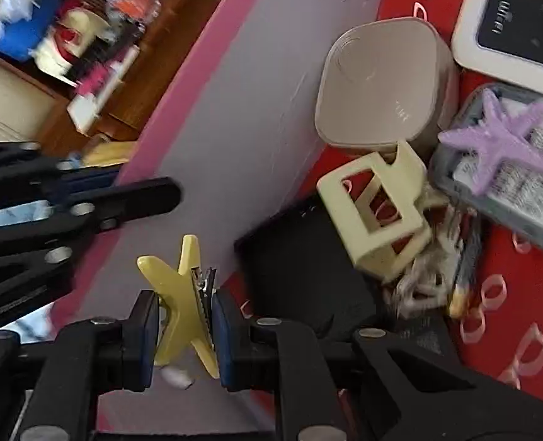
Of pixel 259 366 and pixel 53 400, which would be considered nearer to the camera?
pixel 53 400

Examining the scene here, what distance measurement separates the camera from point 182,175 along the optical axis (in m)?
0.225

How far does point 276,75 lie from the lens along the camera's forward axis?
23.3 centimetres

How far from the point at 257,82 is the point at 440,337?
5.81 inches

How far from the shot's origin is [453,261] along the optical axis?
18.2 cm

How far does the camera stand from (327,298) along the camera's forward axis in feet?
0.698

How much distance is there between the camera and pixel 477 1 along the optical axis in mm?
198

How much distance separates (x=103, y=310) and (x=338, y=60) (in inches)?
7.21

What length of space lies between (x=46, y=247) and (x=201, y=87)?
0.102 metres

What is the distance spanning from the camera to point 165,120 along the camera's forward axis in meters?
0.208

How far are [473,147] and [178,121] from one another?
0.438 feet

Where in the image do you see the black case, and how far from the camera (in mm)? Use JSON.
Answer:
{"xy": [307, 264], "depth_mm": 227}

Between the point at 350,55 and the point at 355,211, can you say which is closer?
the point at 355,211

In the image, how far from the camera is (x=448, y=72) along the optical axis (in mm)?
199

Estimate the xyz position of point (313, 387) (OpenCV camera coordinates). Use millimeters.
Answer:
(8, 27, 73)

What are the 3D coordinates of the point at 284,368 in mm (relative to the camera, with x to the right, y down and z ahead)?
(3, 26, 80)

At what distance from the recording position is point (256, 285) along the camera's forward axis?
0.790ft

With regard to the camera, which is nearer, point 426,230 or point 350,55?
point 426,230
